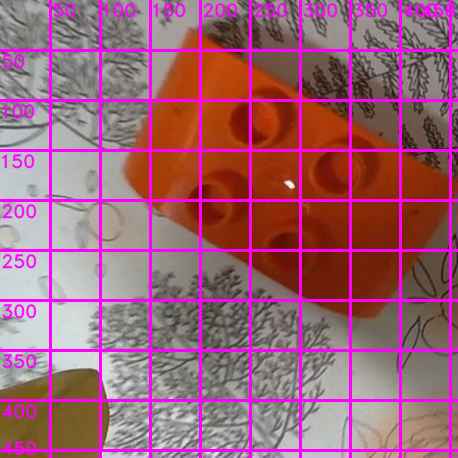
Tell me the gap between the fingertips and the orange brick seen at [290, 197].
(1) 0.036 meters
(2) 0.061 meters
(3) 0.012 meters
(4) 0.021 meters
(1) 0.036 meters
